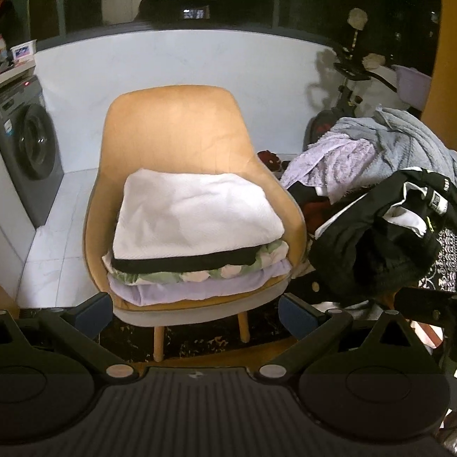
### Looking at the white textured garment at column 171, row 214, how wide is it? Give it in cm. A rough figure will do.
35 cm

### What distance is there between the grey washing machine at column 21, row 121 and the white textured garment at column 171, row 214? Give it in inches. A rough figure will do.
48 in

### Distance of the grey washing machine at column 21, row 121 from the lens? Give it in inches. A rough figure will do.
44 in

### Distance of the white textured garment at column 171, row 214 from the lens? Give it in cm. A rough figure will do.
58 cm

